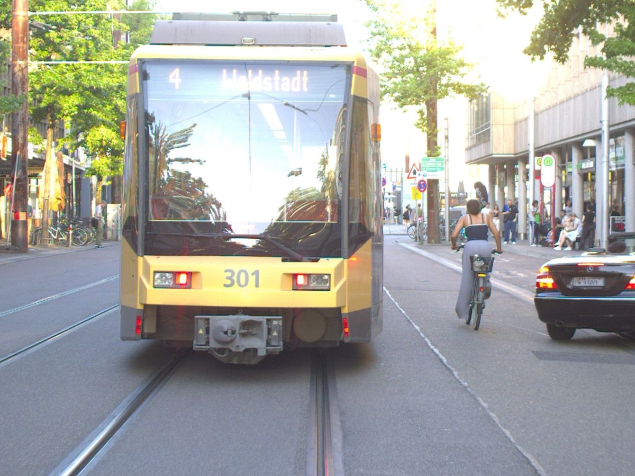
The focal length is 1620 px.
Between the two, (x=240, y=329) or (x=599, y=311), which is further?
(x=599, y=311)

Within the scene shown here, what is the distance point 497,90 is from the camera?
7122 centimetres

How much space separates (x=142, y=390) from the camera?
44.6ft

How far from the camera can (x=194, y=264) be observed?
45.3ft

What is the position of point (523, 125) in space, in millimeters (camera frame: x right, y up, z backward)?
(9383, 5076, -73980)

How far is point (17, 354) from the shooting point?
663 inches

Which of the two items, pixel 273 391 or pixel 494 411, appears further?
pixel 273 391

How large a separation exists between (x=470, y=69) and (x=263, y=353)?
5907 cm

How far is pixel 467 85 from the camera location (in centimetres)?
7172

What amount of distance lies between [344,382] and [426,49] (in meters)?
58.3

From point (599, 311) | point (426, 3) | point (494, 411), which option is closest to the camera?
point (494, 411)

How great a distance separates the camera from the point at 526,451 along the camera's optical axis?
10.5 metres

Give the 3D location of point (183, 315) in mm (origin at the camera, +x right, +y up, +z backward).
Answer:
(-1223, -699, -14777)

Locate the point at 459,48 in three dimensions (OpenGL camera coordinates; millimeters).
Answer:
(6166, 8143, -70278)

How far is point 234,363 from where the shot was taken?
45.4 feet

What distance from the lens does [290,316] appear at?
14.4m

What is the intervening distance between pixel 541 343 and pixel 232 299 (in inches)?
264

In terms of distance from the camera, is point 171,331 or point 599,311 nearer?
point 171,331

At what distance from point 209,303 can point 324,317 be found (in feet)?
4.37

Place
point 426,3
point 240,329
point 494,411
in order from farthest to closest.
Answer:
1. point 426,3
2. point 240,329
3. point 494,411

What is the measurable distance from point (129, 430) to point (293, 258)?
302cm

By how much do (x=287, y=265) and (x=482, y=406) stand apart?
2138 mm

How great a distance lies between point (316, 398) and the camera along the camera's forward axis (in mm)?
13117
